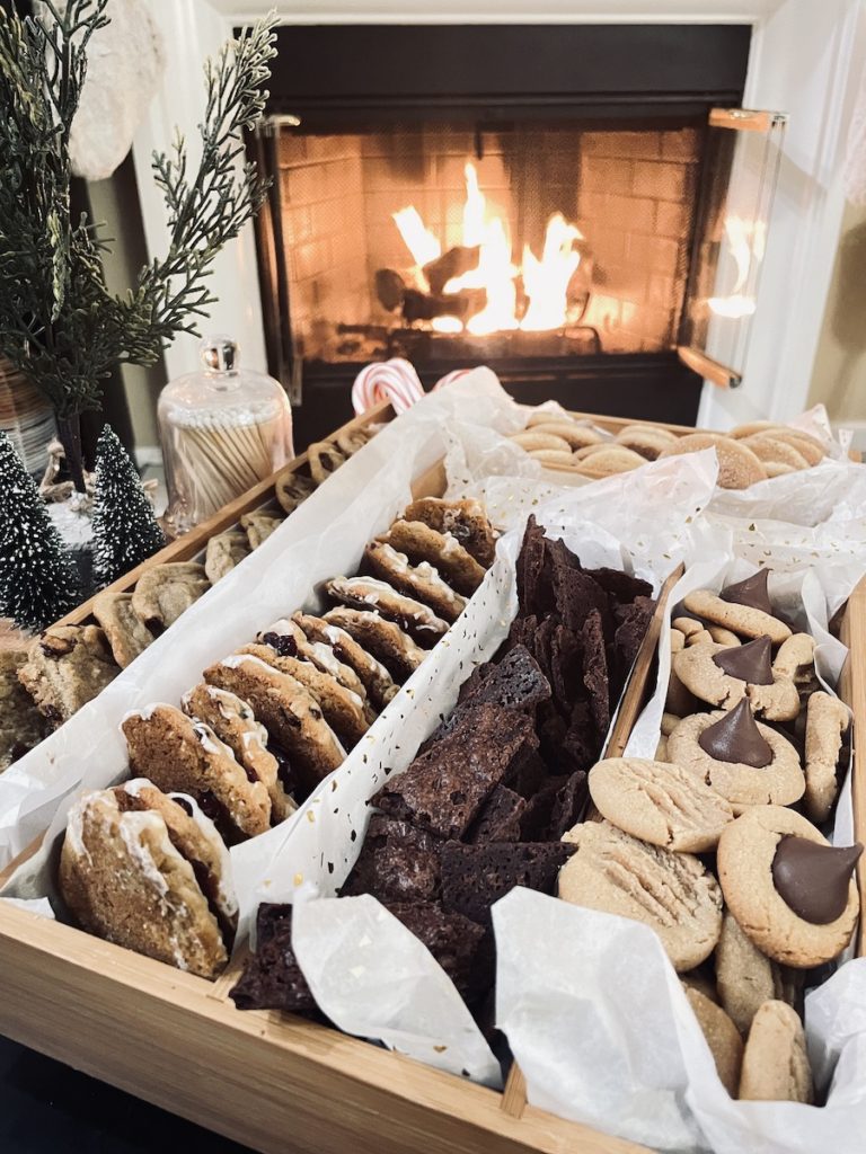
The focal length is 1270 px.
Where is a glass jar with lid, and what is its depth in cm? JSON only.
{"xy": [220, 433], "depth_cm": 76.2}
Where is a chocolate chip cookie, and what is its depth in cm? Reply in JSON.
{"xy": [67, 669], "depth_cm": 58.9}
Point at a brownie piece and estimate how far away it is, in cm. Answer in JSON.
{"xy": [458, 773], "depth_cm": 52.0}
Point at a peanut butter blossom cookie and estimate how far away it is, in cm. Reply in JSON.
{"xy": [738, 757], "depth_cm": 54.9}
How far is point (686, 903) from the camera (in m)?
0.484
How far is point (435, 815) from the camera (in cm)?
50.6
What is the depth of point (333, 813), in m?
0.505
